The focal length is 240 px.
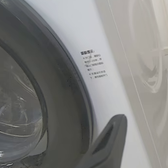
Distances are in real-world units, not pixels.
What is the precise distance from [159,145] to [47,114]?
245mm

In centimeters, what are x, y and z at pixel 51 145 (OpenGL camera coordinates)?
(-5.9, -11.6, -48.5)

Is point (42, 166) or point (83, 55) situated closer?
point (83, 55)

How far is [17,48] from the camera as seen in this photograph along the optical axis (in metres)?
0.427

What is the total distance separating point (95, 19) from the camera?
0.367 meters

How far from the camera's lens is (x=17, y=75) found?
0.507 meters

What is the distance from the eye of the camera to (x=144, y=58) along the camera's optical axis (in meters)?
0.540

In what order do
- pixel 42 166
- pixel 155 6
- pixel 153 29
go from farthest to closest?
pixel 155 6
pixel 153 29
pixel 42 166

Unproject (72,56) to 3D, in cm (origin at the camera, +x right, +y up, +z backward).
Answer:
(-1.6, 4.2, -40.4)

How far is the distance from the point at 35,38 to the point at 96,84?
10.8 cm

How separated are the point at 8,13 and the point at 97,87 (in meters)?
0.158

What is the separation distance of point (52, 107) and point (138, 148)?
164 millimetres

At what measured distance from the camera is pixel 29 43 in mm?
403

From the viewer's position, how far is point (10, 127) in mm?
591

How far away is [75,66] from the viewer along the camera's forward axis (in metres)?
0.402

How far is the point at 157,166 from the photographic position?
47.6 centimetres

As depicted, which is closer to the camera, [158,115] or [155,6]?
[158,115]
